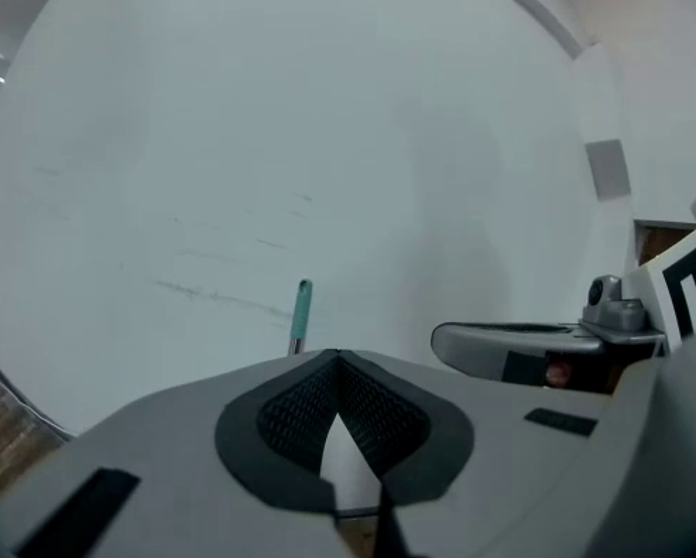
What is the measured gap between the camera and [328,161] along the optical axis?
0.316 meters

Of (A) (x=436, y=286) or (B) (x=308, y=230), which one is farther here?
(A) (x=436, y=286)

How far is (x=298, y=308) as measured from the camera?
364 mm

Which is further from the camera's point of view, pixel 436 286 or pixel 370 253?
pixel 436 286

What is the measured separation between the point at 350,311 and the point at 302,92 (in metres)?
0.399

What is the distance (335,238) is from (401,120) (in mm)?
251

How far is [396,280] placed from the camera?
1.276 feet

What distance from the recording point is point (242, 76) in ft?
0.800

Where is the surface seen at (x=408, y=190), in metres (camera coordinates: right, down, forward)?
(0.111, -0.157, 0.354)

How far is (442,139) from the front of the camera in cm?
34.2

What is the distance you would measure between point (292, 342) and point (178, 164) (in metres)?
0.375

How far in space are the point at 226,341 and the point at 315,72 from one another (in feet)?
1.689

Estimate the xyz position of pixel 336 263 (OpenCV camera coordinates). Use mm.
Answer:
(-19, -26, 361)

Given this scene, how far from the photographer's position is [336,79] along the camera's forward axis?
278 millimetres

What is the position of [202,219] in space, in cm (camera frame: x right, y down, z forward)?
(-24.1, -9.3, 29.8)

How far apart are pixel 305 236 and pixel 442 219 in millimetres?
258

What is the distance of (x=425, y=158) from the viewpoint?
34.6 centimetres

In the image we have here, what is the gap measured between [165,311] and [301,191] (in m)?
0.335

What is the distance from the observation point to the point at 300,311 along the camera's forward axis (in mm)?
366

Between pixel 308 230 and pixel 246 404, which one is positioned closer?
pixel 246 404

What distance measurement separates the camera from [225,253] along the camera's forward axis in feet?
1.049
